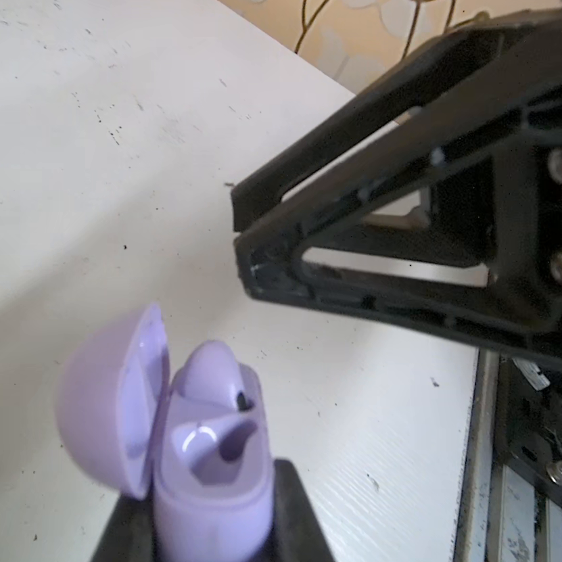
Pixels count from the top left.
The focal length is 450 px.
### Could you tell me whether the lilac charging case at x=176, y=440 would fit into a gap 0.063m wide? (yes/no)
yes

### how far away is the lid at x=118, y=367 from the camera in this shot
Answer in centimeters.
Around 8cm.

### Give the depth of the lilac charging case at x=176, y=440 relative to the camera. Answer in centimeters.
Roughly 8cm.

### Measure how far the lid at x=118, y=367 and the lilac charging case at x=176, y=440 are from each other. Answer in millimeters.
It comes to 16mm.

